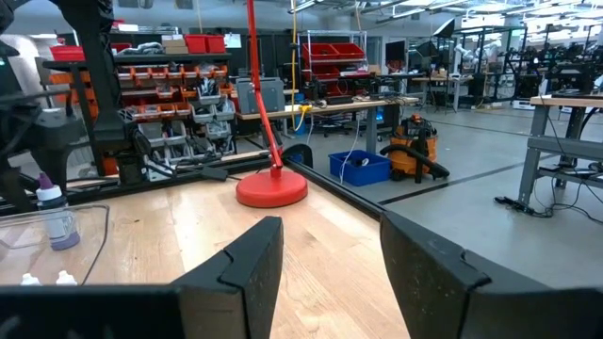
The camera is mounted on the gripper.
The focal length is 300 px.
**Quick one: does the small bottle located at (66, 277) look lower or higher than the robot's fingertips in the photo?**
In the photo, the small bottle located at (66, 277) appears lower than the robot's fingertips.

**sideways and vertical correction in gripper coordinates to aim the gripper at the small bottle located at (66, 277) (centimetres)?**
Move the gripper 27.0 centimetres left and 16.7 centimetres down.

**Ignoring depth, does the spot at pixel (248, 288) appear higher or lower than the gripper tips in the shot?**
The spot at pixel (248, 288) is lower in the shot.

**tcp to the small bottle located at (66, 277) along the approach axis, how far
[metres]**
0.168 metres forward.

